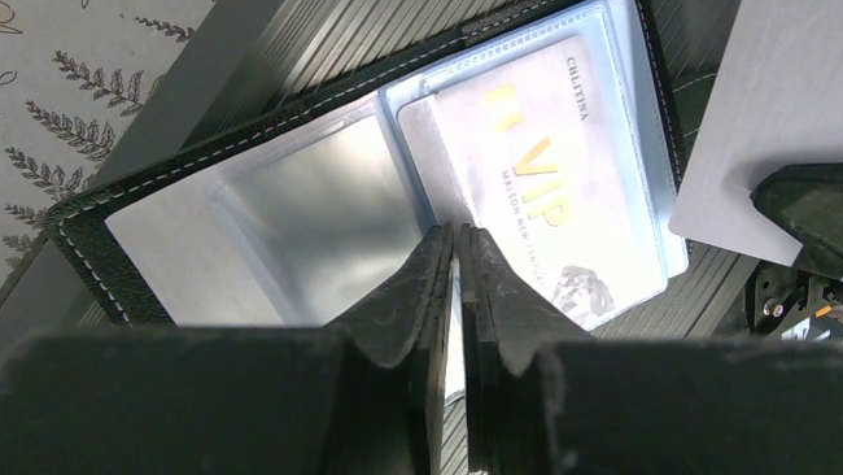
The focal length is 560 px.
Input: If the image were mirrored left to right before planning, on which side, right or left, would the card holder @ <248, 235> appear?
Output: Right.
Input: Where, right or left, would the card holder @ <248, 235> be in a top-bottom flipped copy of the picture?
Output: Left.
